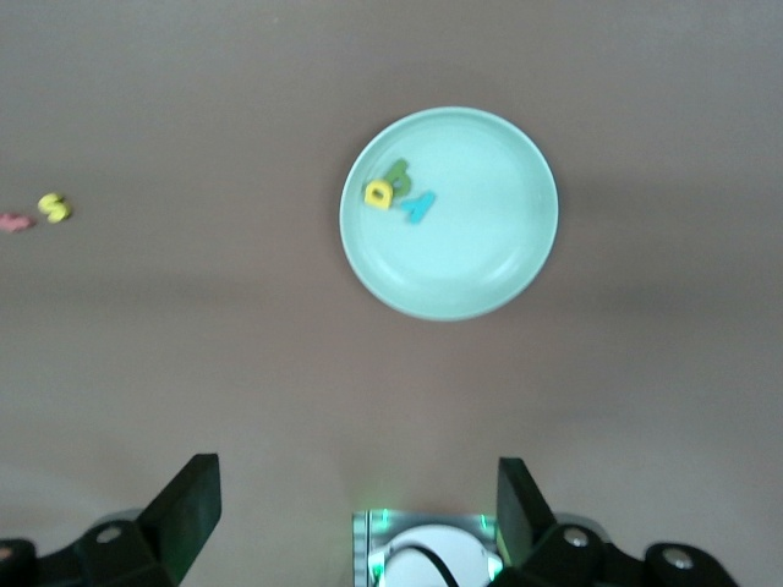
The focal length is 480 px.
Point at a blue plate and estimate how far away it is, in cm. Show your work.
Pixel: (458, 245)
Endpoints: (340, 214), (557, 214)
Size in the image = 557 − 340 = 217 px
Real size ≈ 19.6 cm
Depth = focal length × real size / size in the image = 480 × 19.6 / 217 = 43.4 cm
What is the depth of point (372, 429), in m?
0.571
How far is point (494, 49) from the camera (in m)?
0.392
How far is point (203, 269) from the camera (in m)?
0.488
